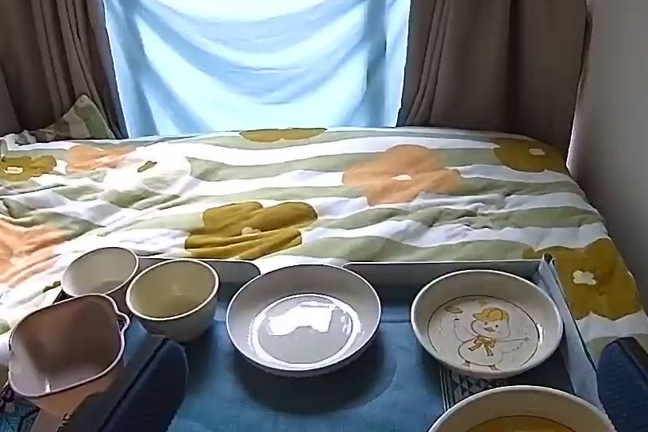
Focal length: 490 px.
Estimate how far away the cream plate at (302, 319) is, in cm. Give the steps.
True span ≈ 17.8 cm
Edge pixels: (226, 320), (379, 320)
Apparent span = 379 − 226 = 153 px
Depth = focal length × true span ÷ apparent span = 490 × 17.8 ÷ 153 = 57.0 cm
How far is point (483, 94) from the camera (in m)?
1.516
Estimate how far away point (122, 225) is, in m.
1.025
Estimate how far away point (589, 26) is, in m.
1.339
